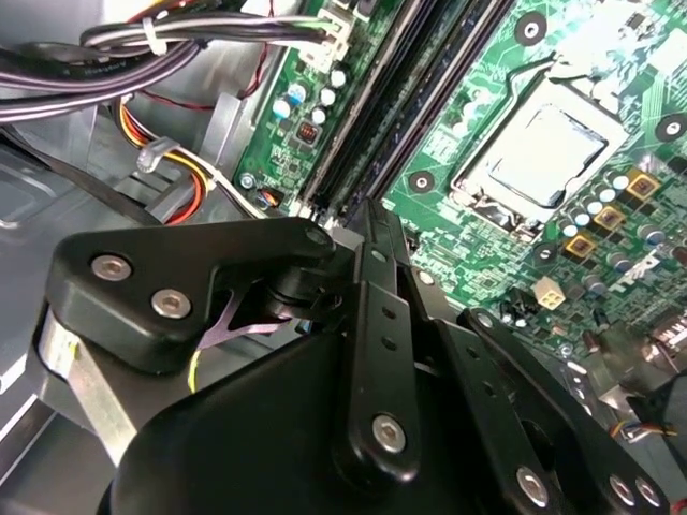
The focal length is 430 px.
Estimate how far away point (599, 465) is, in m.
0.084
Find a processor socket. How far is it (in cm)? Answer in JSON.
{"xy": [554, 138], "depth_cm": 18.1}
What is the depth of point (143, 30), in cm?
12.5
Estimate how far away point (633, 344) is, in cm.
22.4
